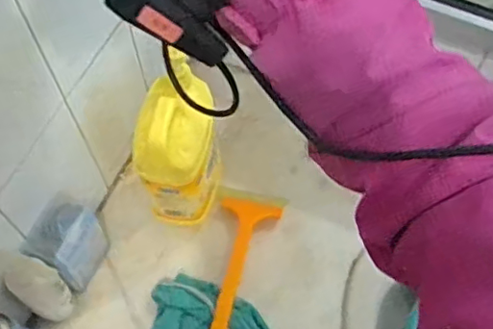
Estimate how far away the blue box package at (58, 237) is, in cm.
80.0
